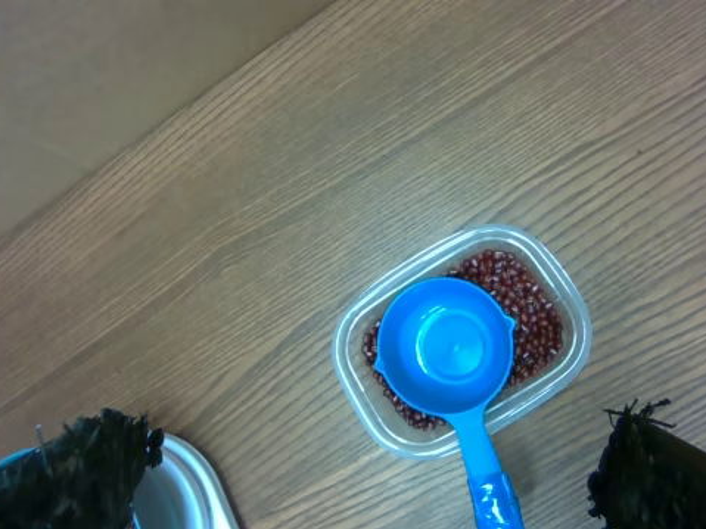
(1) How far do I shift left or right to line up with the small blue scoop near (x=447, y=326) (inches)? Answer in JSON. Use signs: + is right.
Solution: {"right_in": 1.8}
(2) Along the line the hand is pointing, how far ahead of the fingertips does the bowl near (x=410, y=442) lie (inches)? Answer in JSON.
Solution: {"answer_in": 6.2}
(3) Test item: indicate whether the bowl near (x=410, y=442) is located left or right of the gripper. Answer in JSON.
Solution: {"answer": "right"}
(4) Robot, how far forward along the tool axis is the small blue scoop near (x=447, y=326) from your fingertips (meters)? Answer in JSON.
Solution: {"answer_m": 0.207}
